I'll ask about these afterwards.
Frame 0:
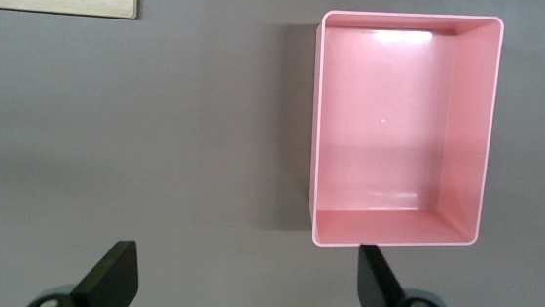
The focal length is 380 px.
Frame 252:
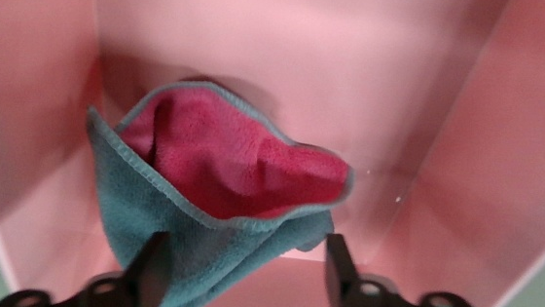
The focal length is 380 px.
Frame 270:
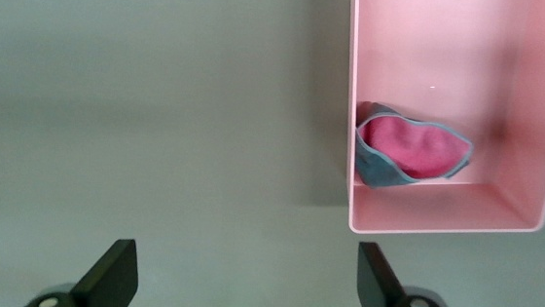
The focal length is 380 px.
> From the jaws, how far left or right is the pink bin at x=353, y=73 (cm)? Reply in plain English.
Centering the tool tip on the pink bin at x=353, y=73 calls for a sideways translation of 9.9 centimeters right.
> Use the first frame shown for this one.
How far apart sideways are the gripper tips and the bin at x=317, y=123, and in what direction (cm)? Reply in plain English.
Relative to the jaws, the side-to-side position of the bin at x=317, y=123 is 7.1 centimeters right.
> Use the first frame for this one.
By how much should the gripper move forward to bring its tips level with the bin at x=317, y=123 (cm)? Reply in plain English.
The remaining forward travel before the fingers are even with the bin at x=317, y=123 is 35.1 centimeters.
